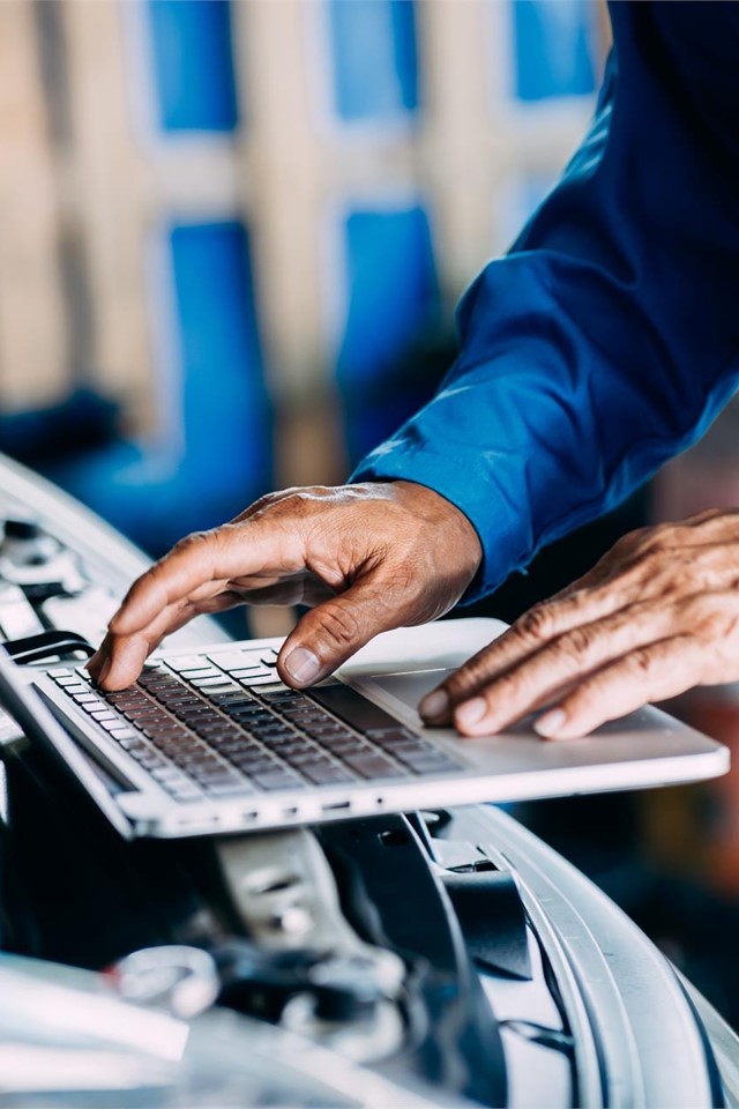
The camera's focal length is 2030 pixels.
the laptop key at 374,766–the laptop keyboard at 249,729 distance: 2.9 inches
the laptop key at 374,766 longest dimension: 0.9 inches
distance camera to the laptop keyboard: 31.8 inches
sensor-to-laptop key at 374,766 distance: 29.6 inches
